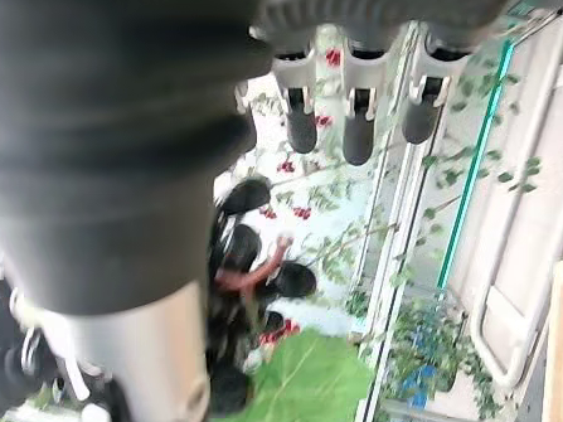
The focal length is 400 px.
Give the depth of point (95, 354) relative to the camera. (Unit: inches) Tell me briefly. 3.8 inches, roughly.
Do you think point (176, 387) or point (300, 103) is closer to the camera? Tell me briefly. point (176, 387)
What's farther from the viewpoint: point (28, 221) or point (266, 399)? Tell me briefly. Farther: point (266, 399)
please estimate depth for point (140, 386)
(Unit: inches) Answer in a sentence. I'd say 4.2 inches.
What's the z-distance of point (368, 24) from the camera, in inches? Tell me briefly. 3.3 inches from the camera.
